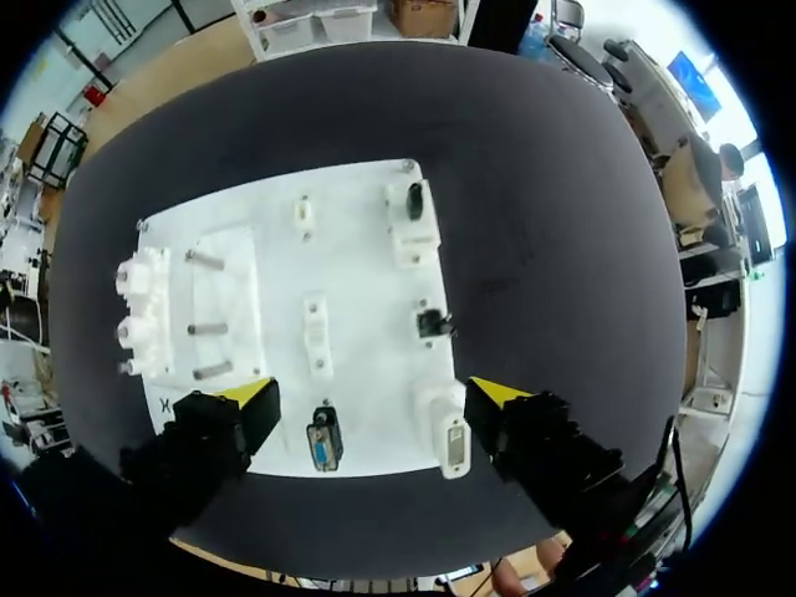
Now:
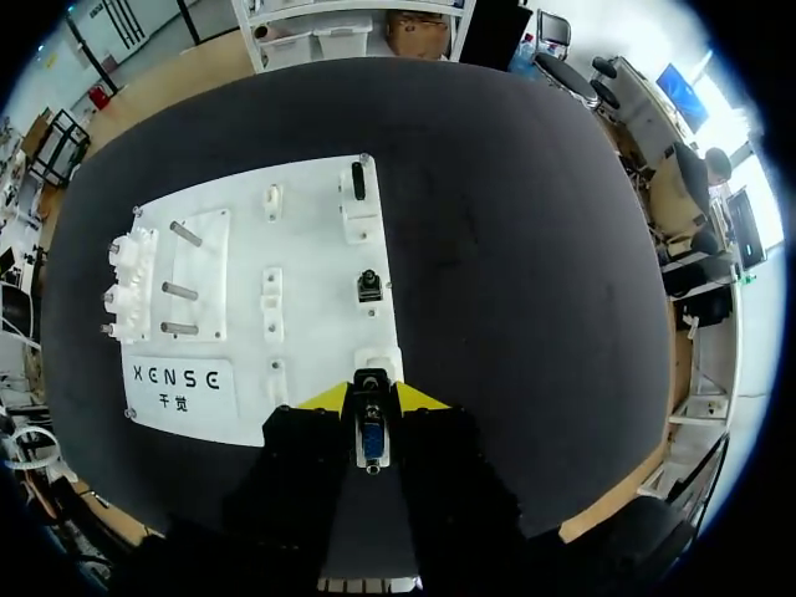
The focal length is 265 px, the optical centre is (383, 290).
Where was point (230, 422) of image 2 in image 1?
[278, 456]
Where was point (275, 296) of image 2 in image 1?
[320, 329]
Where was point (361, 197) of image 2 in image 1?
[416, 218]
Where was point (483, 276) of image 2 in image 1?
[533, 296]
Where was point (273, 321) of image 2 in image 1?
[319, 356]
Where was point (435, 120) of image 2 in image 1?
[477, 117]
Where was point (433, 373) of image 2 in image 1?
hidden
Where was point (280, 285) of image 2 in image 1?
[325, 316]
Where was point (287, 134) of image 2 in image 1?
[312, 133]
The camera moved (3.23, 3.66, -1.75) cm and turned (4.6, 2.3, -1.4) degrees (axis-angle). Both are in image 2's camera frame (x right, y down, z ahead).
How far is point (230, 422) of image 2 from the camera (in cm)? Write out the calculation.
In image 1: (278, 456)
Lens distortion: too large to triangulate
Depth ≈ 17.4 cm
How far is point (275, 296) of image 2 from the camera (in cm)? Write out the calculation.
In image 1: (320, 329)
Lens distortion: small
Without the rotation = (320, 329) rotated by (-4.6, -2.3, 1.4) degrees = (306, 350)
Shift in y = 350 − 296 = 54 px
Pixels from centre = 350 − 290 = 60 px
Depth = (focal length × move down − pixels from centre × move ahead) / shift = (265 × 3.66 − 60 × (-1.75)) / 54 = (969.9 − (-105)) / 54 = 1074.9 / 54 = 19.9 cm
